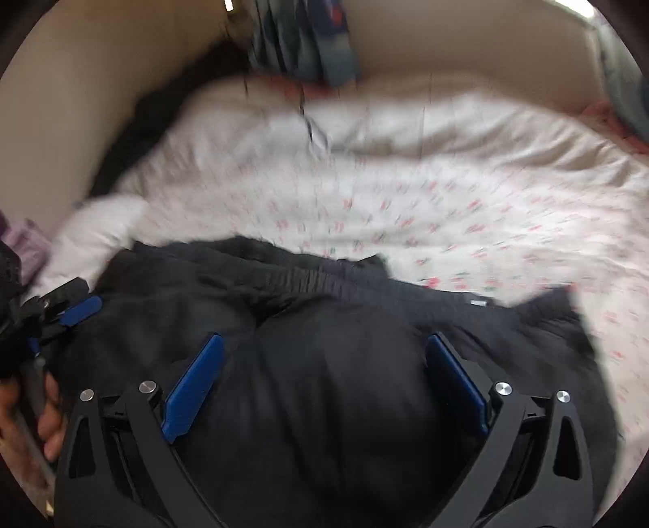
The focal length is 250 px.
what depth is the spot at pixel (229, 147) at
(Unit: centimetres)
49.4 centimetres, roughly.

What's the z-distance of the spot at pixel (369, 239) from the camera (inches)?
About 10.7 inches.

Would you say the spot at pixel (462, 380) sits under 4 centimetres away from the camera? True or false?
False

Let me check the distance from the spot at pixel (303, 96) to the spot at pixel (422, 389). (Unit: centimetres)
My estimate is 70.6 centimetres.

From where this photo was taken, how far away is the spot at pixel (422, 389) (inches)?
Roughly 3.8 inches.

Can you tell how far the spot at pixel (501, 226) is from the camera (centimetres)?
24.1 centimetres from the camera.

